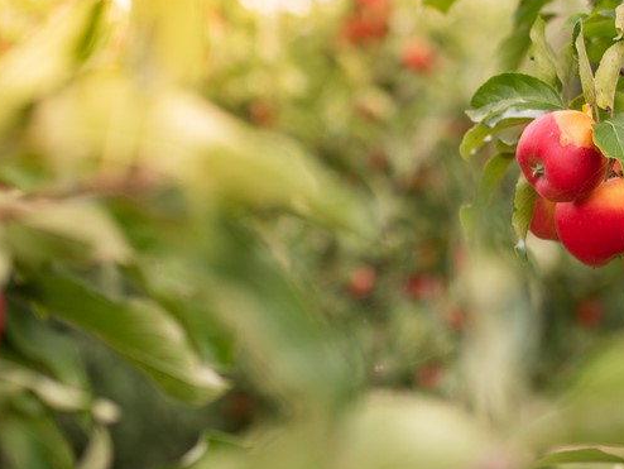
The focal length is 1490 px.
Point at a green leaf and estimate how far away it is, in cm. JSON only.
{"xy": [133, 334], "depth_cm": 61.9}
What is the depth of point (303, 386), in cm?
49.8
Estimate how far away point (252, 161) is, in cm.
50.1
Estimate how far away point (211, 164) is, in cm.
50.4
